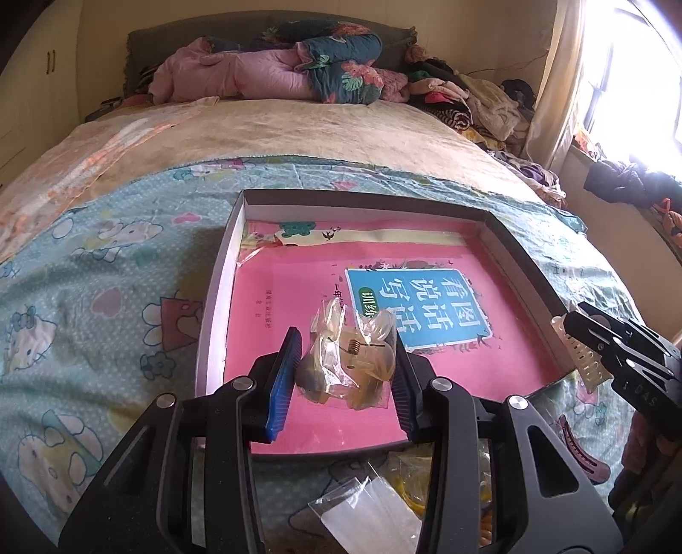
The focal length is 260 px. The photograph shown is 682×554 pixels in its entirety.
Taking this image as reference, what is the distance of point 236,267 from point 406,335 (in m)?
0.148

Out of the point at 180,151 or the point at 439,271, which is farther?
the point at 180,151

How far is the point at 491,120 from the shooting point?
4.160 feet

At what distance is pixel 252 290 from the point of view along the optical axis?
19.8cm

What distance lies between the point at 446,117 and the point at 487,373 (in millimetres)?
1574

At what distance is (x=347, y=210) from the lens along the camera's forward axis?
27.4 centimetres

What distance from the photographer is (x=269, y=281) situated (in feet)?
0.681

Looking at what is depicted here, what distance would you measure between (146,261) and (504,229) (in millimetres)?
391

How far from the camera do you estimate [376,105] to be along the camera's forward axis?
41.15 inches

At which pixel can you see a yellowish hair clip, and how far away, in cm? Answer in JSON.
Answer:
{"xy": [350, 362], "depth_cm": 9.5}

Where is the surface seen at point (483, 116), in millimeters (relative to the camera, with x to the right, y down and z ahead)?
(916, -991, 1283)

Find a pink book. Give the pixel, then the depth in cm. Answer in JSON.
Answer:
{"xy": [448, 354], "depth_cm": 18.2}

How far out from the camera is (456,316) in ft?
0.687

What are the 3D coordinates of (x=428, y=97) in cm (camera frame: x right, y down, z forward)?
(54.3, -107.1, 129.3)

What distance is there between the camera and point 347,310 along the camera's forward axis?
197 mm

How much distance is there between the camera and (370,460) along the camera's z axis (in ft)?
0.392

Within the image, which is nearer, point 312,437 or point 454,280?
point 312,437

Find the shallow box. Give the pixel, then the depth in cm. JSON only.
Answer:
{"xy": [222, 273], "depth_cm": 17.3}

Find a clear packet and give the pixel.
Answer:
(371, 512)

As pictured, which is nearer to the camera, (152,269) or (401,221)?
(152,269)

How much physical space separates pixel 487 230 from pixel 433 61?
73.80 inches
